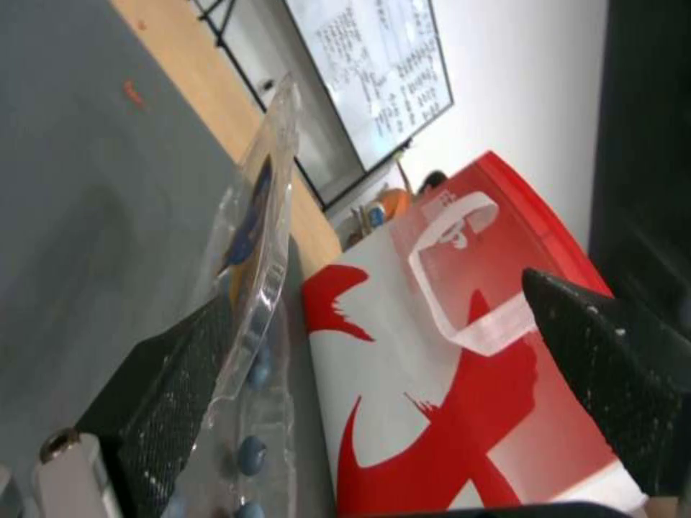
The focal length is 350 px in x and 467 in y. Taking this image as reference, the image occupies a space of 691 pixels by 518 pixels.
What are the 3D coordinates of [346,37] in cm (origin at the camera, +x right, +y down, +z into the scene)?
(1.2, -115.0, 237.0)

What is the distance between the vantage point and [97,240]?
0.201 metres

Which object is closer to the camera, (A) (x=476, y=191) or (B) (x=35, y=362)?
(B) (x=35, y=362)

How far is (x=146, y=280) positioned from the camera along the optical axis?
0.735 feet

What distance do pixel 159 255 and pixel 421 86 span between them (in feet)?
9.165

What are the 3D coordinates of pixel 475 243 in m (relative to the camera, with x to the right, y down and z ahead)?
(0.135, -0.015, 0.363)

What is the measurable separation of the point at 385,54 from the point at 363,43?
184 millimetres

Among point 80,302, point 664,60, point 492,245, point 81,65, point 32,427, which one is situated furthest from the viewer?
point 664,60

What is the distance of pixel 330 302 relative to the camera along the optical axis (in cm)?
44.2

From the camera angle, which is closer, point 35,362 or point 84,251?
point 35,362

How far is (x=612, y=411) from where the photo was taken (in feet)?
0.272

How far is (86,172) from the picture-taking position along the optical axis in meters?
0.213

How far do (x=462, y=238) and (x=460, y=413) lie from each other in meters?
0.139

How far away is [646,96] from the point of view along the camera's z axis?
2845mm

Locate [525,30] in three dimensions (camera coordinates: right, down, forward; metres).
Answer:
(1.382, -1.338, 2.665)

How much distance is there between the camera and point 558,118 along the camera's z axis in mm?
3197

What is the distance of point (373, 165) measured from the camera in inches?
121.41

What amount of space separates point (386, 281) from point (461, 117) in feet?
9.510

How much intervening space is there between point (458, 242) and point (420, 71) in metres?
2.569

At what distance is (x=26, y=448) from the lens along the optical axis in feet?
0.435

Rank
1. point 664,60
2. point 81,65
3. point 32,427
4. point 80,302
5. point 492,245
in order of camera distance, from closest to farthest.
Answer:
point 32,427
point 80,302
point 81,65
point 492,245
point 664,60

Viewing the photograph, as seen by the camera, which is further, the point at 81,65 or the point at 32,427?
the point at 81,65

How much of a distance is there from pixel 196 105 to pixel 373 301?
0.269m
